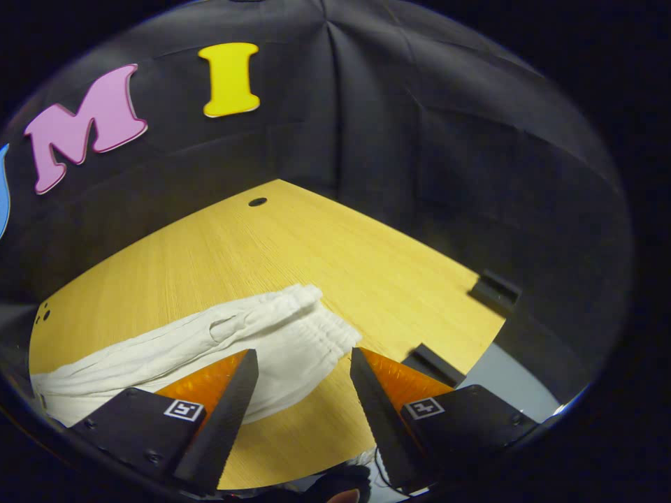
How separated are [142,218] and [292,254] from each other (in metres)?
0.493

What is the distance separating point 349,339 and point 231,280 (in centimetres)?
22.5

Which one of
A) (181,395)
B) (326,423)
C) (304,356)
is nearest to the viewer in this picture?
(181,395)

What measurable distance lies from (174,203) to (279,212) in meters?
0.330

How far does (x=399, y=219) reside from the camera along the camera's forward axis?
0.738 m

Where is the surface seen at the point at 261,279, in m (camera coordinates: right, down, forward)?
(-0.116, 0.051, 0.339)

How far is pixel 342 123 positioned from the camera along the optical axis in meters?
0.663

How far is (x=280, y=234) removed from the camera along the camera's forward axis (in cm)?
45.0

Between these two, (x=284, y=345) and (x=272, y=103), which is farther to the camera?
(x=272, y=103)

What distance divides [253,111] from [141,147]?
1.128ft

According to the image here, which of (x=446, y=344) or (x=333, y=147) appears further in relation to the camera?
(x=333, y=147)

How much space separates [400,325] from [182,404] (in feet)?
0.808

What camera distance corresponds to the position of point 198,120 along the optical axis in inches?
16.36

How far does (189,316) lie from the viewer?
27.2 centimetres

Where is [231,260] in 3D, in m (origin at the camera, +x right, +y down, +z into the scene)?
(-0.195, 0.020, 0.387)

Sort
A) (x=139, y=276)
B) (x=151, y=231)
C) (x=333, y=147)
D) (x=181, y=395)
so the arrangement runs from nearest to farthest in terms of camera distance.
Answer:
(x=181, y=395), (x=139, y=276), (x=151, y=231), (x=333, y=147)

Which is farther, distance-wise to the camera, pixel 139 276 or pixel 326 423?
pixel 139 276

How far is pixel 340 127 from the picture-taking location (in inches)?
26.64

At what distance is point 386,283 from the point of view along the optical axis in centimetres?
31.4

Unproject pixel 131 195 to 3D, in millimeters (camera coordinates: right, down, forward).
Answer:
(-538, -183, 396)

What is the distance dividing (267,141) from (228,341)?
26.28 inches

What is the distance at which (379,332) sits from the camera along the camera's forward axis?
0.808 ft

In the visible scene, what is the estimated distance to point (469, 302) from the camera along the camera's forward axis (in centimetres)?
26.6
